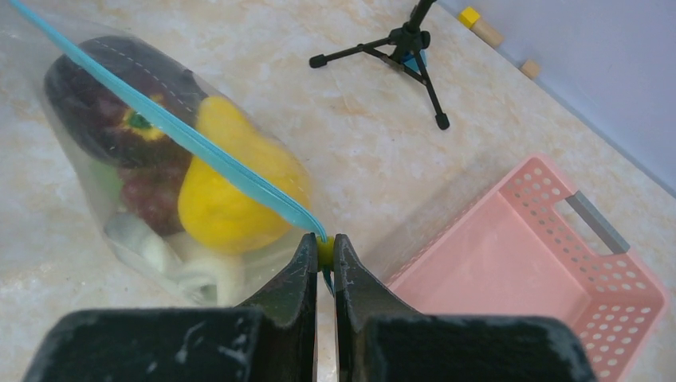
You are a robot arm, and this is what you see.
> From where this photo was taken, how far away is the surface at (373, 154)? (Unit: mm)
About 431 millimeters.
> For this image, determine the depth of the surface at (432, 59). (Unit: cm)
About 50 centimeters.
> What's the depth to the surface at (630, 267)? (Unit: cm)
About 37 centimeters.
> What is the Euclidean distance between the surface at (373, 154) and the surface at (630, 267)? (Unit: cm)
About 31 centimeters.
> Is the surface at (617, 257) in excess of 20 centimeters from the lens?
Yes.
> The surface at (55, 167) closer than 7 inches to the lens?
No.
